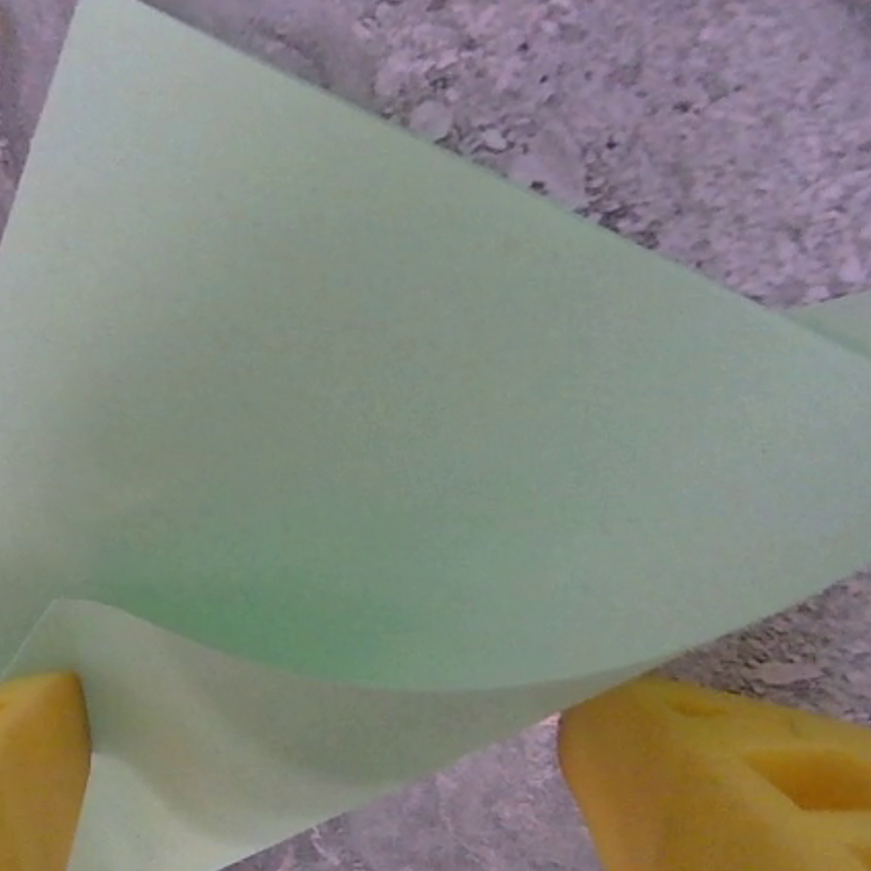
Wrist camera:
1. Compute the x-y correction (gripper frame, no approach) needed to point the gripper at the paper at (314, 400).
left: 0.1 inches and up: 1.4 inches
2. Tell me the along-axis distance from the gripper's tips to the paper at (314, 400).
0.3 inches
